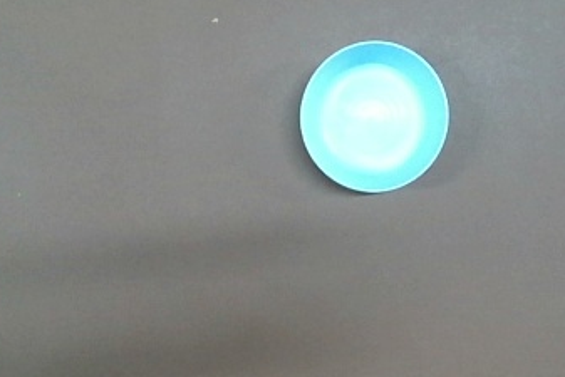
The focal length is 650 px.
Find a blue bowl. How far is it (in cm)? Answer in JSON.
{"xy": [376, 114], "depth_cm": 56.3}
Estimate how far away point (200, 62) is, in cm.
55.9
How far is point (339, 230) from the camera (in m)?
0.584
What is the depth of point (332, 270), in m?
0.590
